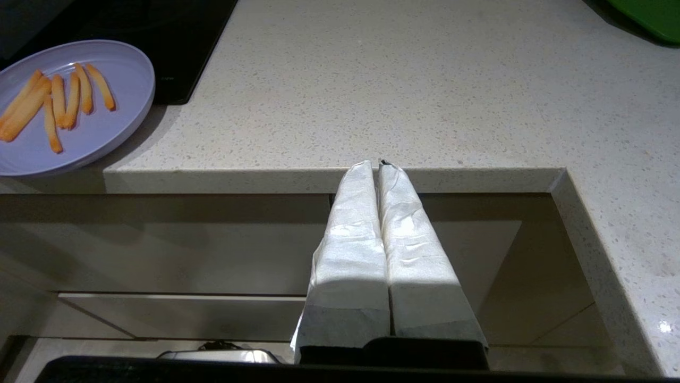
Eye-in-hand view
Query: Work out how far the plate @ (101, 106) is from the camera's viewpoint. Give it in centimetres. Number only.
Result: 35.7
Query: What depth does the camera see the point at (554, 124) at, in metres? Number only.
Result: 0.338
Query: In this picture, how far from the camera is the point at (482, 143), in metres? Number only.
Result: 0.324
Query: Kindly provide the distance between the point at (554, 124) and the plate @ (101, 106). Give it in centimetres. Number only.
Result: 46.6
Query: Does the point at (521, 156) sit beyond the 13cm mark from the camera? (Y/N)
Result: Y
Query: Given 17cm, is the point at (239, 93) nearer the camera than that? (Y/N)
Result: N
